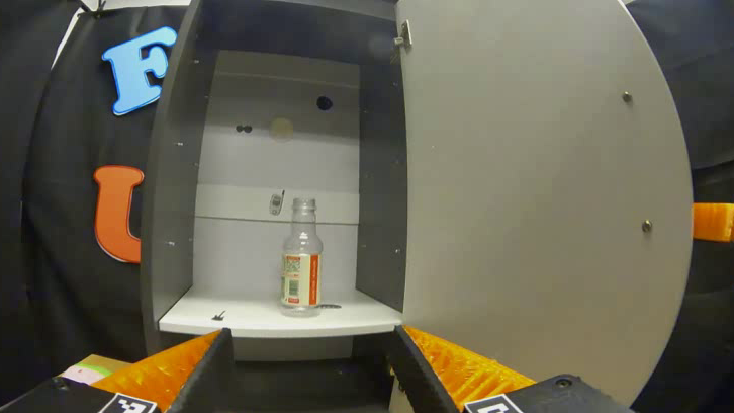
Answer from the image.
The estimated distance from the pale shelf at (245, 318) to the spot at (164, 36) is 922 mm.
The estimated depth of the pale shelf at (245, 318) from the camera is 383 mm.
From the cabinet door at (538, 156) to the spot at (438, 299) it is 209 mm.
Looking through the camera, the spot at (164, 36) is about 701 mm away.
